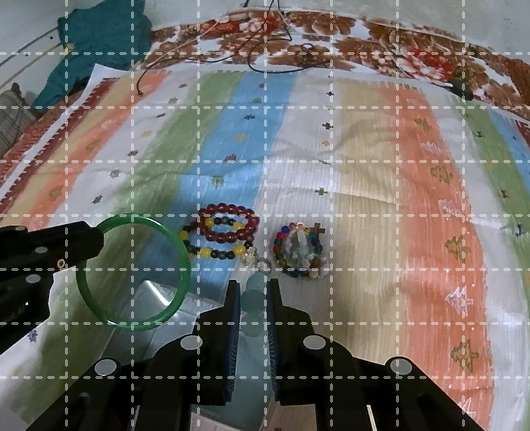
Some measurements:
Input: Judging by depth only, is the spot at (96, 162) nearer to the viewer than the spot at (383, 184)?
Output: no
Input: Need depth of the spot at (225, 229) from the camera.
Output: 13.0 inches
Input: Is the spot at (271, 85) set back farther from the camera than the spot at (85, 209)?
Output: yes
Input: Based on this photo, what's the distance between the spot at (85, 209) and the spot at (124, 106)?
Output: 12.9 inches
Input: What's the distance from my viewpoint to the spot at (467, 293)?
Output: 9.9 inches
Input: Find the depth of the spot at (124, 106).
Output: 22.2 inches
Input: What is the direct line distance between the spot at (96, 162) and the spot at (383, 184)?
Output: 18.8 inches
